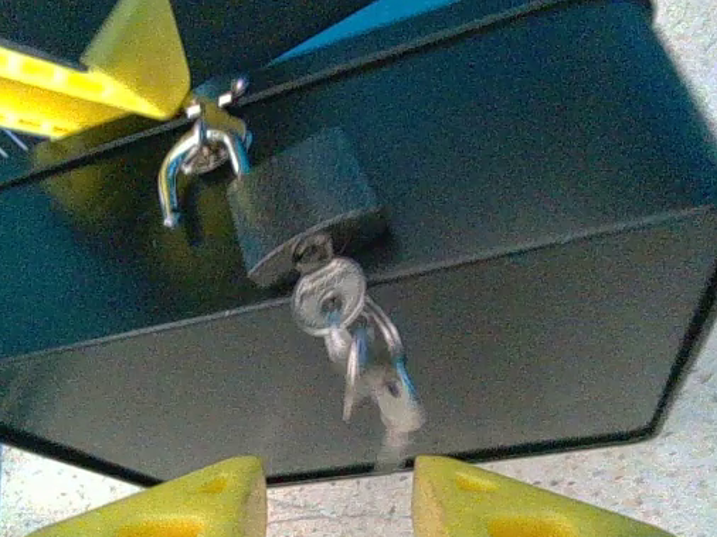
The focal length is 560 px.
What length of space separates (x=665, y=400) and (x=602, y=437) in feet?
0.153

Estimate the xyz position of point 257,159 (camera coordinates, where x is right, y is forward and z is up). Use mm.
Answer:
(-28, 150, 30)

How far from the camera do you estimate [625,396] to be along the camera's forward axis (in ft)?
0.642

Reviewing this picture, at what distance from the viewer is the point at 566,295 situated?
13.1 centimetres

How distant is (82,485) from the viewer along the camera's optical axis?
1.048 ft

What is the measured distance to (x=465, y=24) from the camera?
147mm

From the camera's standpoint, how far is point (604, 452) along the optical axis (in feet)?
0.810

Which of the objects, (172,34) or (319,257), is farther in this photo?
(172,34)

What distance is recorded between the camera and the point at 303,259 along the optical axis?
12.1cm

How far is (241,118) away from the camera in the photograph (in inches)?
6.31

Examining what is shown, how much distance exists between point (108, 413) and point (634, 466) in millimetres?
213

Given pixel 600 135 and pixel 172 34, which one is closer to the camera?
pixel 600 135

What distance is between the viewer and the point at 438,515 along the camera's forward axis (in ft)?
0.235

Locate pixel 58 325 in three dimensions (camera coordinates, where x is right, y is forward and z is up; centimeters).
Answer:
(-8.0, 14.3, -1.5)

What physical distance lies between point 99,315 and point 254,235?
51 millimetres

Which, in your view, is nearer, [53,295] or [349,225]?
[349,225]

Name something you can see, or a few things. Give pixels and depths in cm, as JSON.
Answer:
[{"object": "padlock", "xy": [302, 208], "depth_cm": 11.9}, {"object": "key", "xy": [326, 298], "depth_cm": 11.5}]
